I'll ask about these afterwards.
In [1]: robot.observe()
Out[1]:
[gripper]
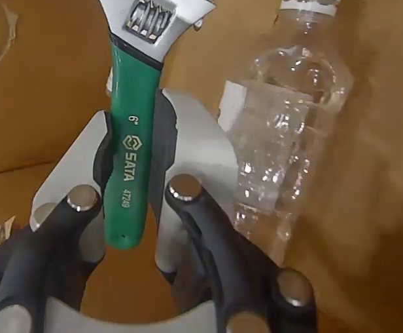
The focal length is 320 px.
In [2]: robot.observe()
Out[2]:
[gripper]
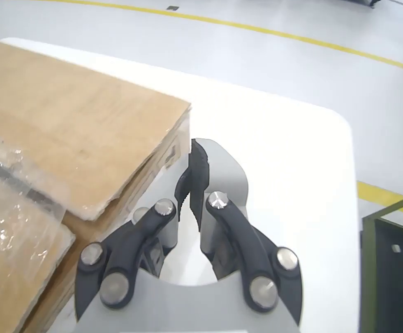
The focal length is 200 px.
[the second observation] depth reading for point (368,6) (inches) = 90.1
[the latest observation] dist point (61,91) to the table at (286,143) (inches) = 13.3
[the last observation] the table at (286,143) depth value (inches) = 13.9
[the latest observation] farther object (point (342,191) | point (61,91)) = point (342,191)
